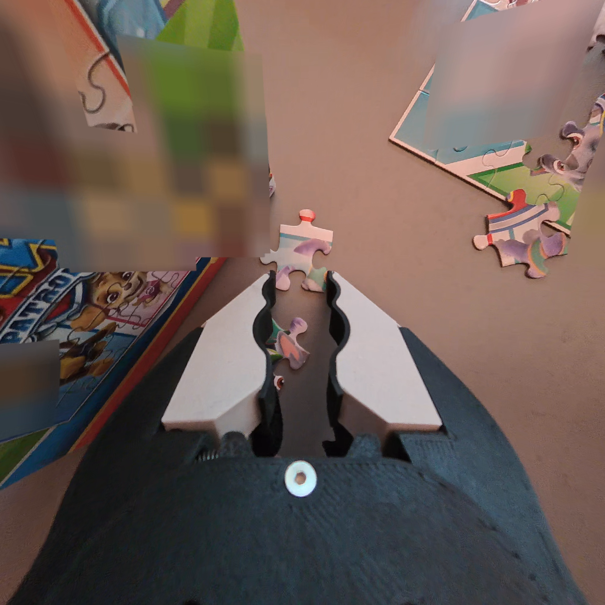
Kindly provide the distance between the spot at (349, 58) and the puzzle box at pixel (98, 327). Give it in millimetres.
around 212mm
I'd like the distance from the camera to the puzzle box at pixel (98, 327). Give it in millimetres.
around 92mm
So how far away from us is the spot at (483, 264) in this picture in millimetres?
around 152mm
what depth is the spot at (460, 406) at
Give it in millimetres.
around 67mm
Quick one: depth of the spot at (349, 58) in millimetres?
around 167mm
distance camera the spot at (421, 562)
Give it in millimetres.
around 40mm
How much distance separates the camera from the spot at (7, 581) in millimetres?
around 143mm
